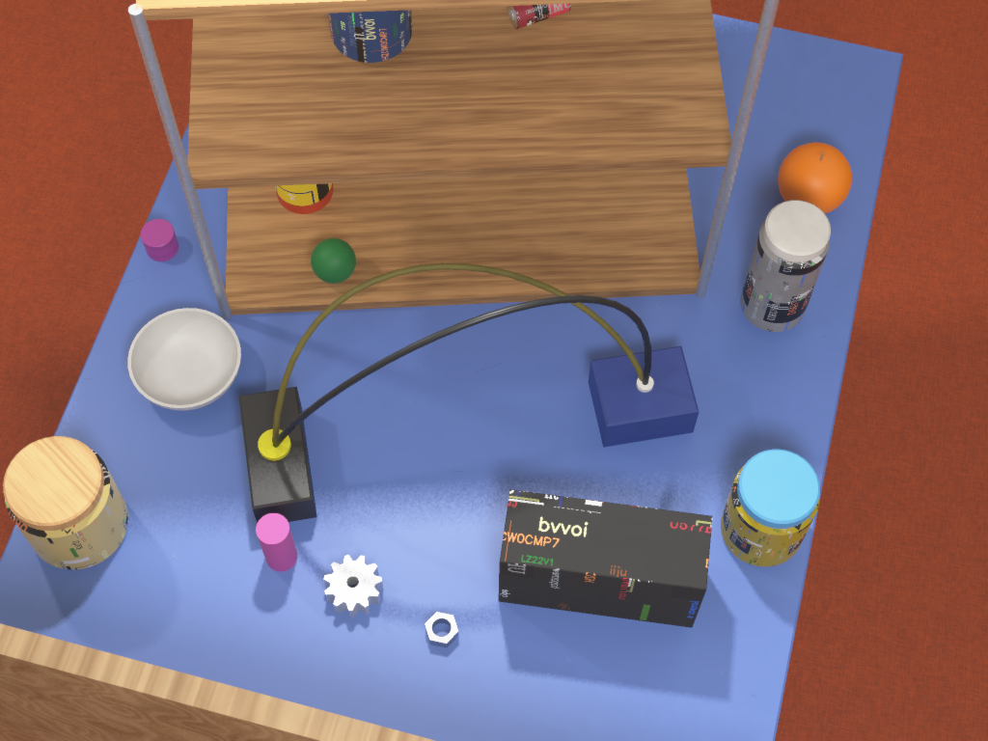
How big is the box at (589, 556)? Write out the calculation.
Physical size: about 16.9 cm
Endpoints: (501, 545), (707, 572)
Apparent size = sqrt((707 - 501)^2 + (572 - 545)^2) = 208 px
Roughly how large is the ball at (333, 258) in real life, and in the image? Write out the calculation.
Physical size: about 4.1 cm
Endpoints: (333, 238), (333, 283)
Apparent size = 283 - 238 = 45 px
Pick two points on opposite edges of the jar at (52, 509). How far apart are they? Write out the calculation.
Physical size: about 8.6 cm
Endpoints: (18, 527), (112, 478)
Apparent size = sqrt((112 - 18)^2 + (527 - 478)^2) = 106 px
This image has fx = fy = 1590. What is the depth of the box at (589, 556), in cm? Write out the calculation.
Depth = focal length * physical size / apparent size = 1590 * 16.9 / 208 = 129.2 cm
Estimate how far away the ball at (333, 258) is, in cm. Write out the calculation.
Depth = focal length * physical size / apparent size = 1590 * 4.1 / 45 = 144.9 cm
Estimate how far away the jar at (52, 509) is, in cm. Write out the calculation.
Depth = focal length * physical size / apparent size = 1590 * 8.6 / 106 = 129.0 cm
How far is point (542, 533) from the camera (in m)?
1.309
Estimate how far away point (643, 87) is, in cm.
135.7
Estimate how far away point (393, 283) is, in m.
1.518
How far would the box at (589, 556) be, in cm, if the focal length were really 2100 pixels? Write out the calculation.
Depth = focal length * physical size / apparent size = 2100 * 16.9 / 208 = 170.6 cm
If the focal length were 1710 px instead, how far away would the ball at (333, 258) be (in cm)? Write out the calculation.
Depth = focal length * physical size / apparent size = 1710 * 4.1 / 45 = 155.8 cm
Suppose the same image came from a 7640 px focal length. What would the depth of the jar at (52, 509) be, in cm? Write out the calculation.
Depth = focal length * physical size / apparent size = 7640 * 8.6 / 106 = 619.8 cm
